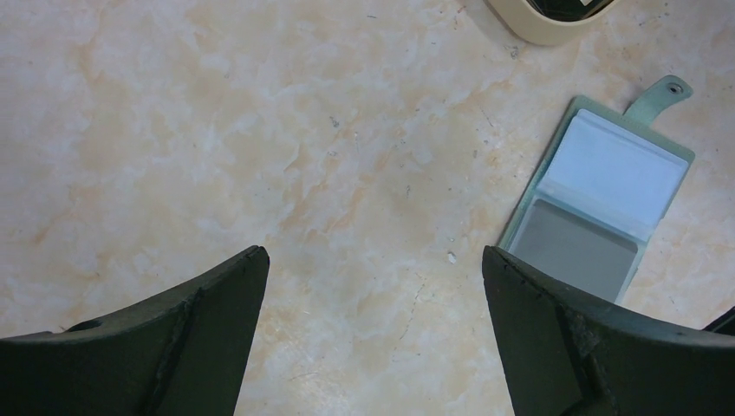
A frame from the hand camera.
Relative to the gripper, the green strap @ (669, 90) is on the right.
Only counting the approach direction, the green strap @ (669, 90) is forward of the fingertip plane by 14.9 cm.
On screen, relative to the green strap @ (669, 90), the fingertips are lower.
